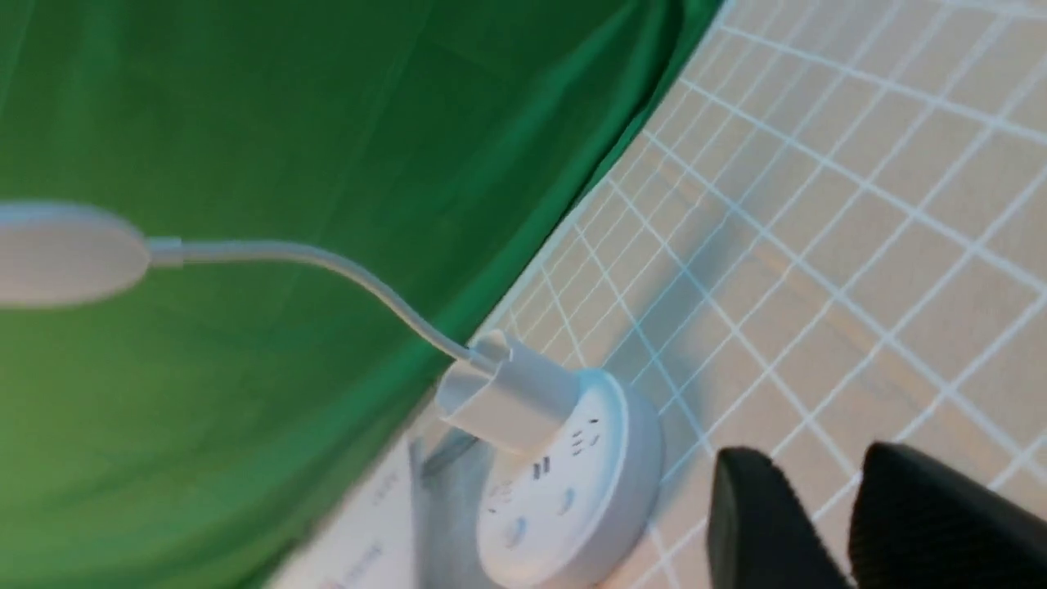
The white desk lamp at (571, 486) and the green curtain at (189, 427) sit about 47 centimetres from each other.
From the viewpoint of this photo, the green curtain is 71 centimetres away.
